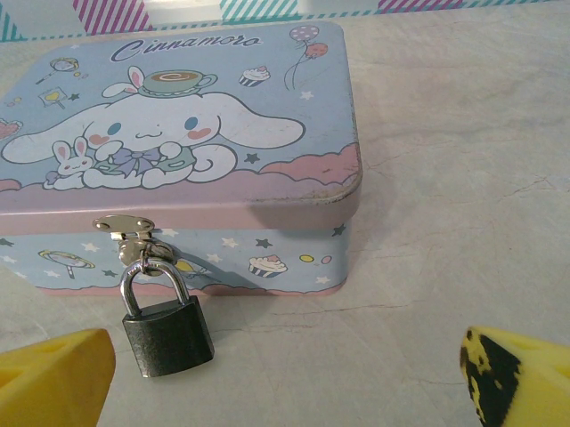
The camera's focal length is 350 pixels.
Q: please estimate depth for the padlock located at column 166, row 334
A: 145 millimeters.
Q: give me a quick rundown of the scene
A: A pastel Cinnamoroll-style tin sits on a pale, marbled surface with a padlock hanging from its front latch. Two yellow gripper fingers show at the bottom corners, the right one with black worn-looking patches. Striped teal and purple strips run along the top edge.
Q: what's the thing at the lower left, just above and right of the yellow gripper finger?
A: It's a padlock with a black body and a silver shackle.
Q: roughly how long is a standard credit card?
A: A standard credit card is about 85.6 mm long.
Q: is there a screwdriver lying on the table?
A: No, no screwdriver in view.
